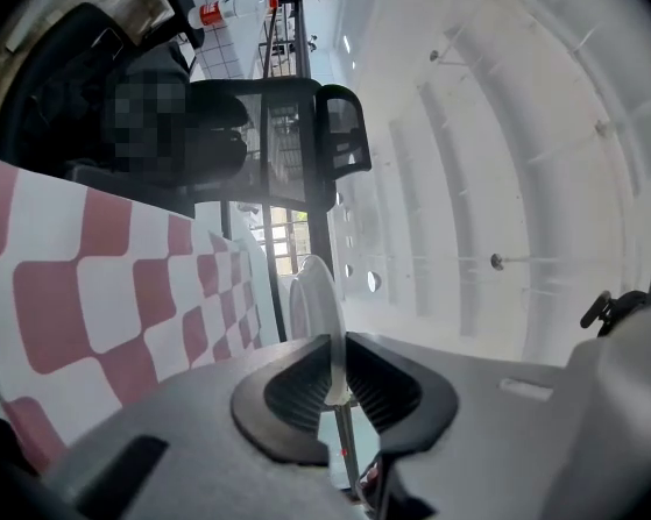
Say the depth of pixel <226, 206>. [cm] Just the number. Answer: 65.5
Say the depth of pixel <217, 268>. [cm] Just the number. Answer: 36.4
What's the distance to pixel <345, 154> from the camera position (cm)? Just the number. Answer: 49.7
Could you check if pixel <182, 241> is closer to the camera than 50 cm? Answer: yep
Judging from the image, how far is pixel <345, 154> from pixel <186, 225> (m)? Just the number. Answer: 0.473
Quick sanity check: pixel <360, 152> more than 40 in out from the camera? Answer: nope
